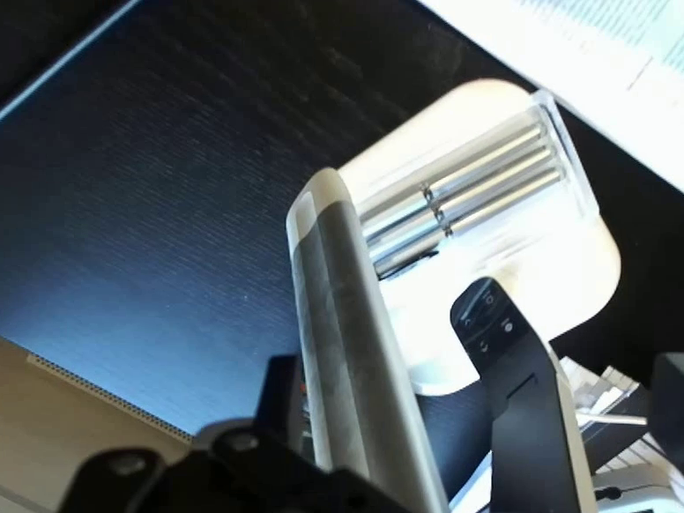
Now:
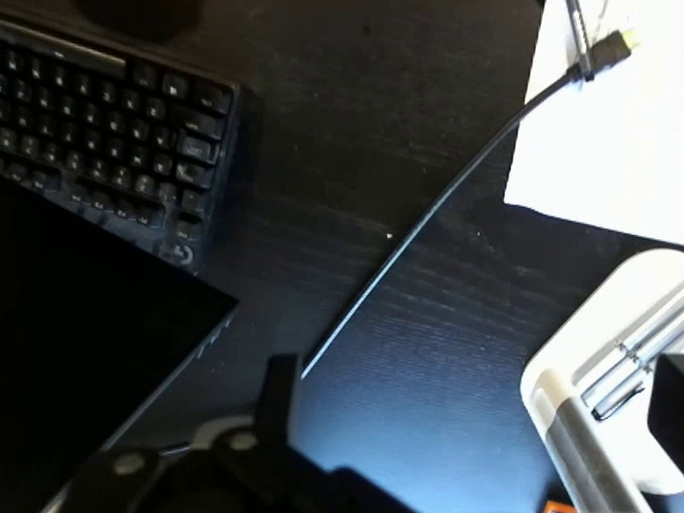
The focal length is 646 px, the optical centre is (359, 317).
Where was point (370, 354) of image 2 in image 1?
[104, 117]
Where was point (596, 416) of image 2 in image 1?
[377, 275]
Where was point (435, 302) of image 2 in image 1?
[211, 66]
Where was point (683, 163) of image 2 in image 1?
out of view
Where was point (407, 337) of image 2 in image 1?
[161, 105]
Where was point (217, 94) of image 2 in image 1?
out of view
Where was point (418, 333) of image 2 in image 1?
[177, 105]
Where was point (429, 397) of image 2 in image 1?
[174, 203]
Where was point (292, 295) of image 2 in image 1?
out of view
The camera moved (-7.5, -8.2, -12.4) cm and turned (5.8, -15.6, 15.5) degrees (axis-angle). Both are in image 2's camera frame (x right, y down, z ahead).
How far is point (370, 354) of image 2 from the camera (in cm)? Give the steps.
Match in image 1: (104, 117)
Lens distortion: small
Without the rotation = (104, 117) rotated by (-5.8, 15.6, -15.5) degrees = (262, 243)
Shift in y = 243 - 354 = -111 px
Pixels from centre = 243 - 317 = -74 px
Depth = (focal length × move down - pixels from centre × move ahead) / shift = (646 × (-8.2) - (-74) × (-12.4)) / (-111) = (-5297.2 - 917.6) / (-111) = -6214.8 / (-111) = 56.0 cm
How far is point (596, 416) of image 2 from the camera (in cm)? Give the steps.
Match in image 1: (377, 275)
Lens distortion: small
Without the rotation = (377, 275) rotated by (-5.8, 15.6, -15.5) degrees = (553, 312)
Shift in y = 312 - 416 = -104 px
Pixels from centre = 312 - 317 = -5 px
Depth = (focal length × move down - pixels from centre × move ahead) / shift = (646 × (-8.2) - (-5) × (-12.4)) / (-104) = (-5297.2 - 62) / (-104) = -5359.2 / (-104) = 51.5 cm
